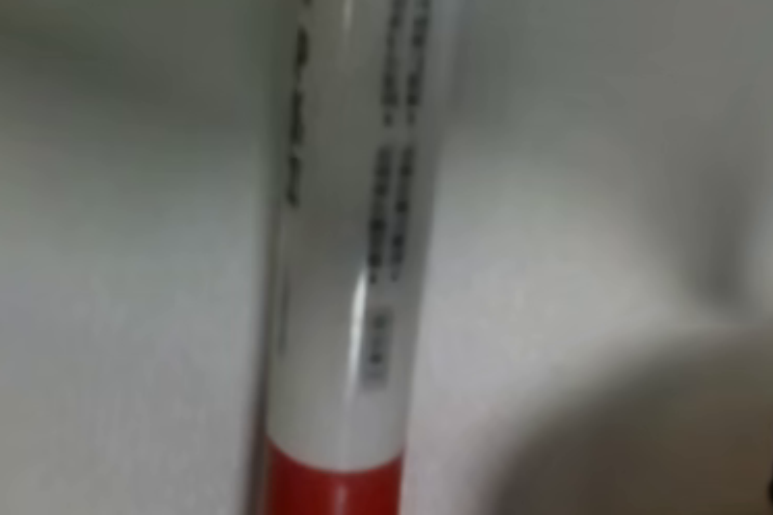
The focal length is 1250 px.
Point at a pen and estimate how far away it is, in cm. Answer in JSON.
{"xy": [370, 115], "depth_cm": 12.2}
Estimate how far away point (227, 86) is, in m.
0.134
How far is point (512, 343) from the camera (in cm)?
14.3
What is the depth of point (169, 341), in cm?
14.3
